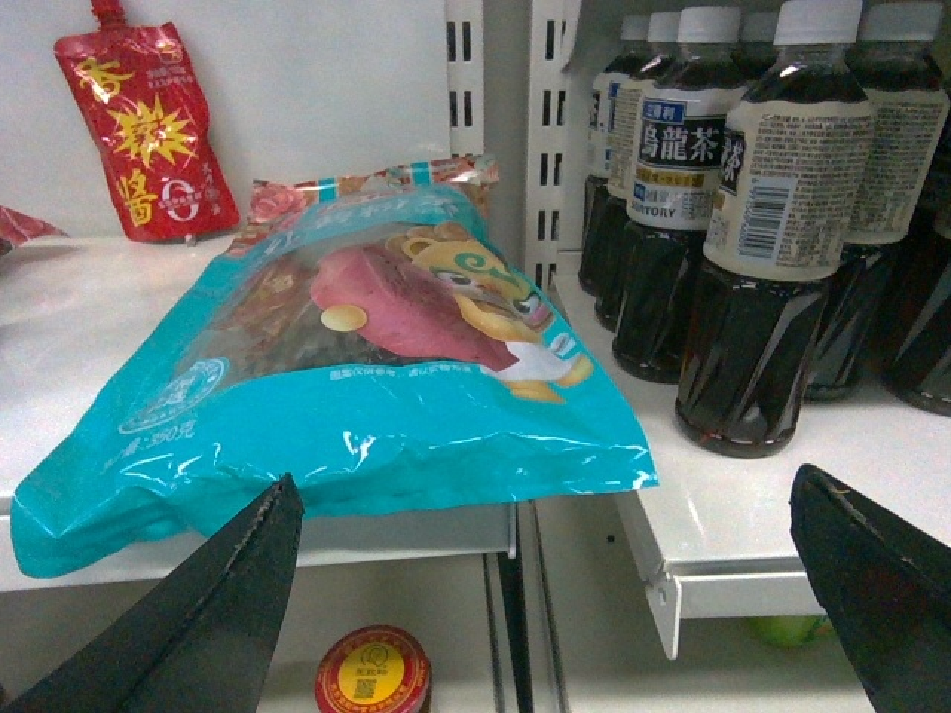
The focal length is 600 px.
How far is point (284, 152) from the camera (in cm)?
49.1
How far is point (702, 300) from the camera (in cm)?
30.0
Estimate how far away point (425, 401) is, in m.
0.213
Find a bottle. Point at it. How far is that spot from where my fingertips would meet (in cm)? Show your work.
Where the fingertips would meet: at (543, 509), depth: about 10.0 cm
Bottle: at (797, 144), depth: about 24.3 cm
Forward = object depth - fingertip depth = 24.3 - 10.0 = 14.3 cm
Right of the fingertips: about 11.7 cm
Down from the fingertips: about -11.8 cm
Straight-line distance = sqrt(forward^2 + right^2 + down^2) = sqrt(14.3^2 + 11.7^2 + (-11.8)^2) = 21.9 cm
